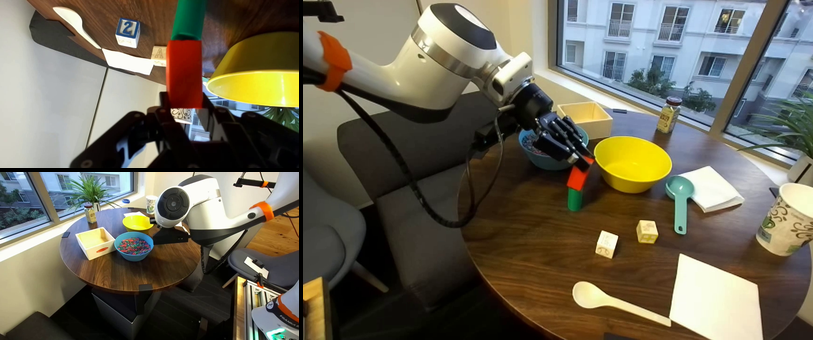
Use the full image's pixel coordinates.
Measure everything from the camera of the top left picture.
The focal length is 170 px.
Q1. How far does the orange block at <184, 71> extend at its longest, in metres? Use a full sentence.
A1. From one end to the other, the orange block at <184, 71> is roughly 0.059 metres.

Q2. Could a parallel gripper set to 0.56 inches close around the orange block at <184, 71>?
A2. No.

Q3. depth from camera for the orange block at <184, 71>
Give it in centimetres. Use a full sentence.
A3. From the lens, the orange block at <184, 71> is about 14.7 centimetres away.

